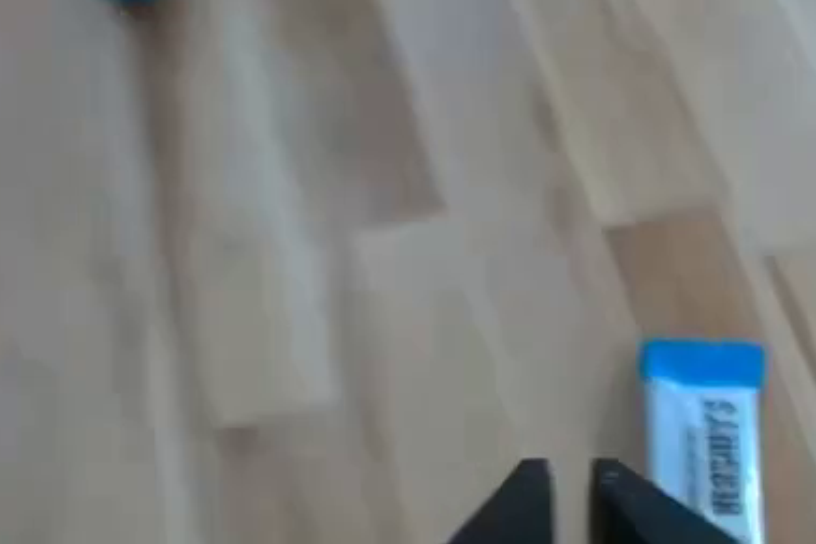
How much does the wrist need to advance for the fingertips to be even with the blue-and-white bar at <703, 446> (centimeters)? About 7.0 cm, forward only.
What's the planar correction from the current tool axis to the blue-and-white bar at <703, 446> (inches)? It's 1.6 in right and 1.1 in down in the gripper's frame.
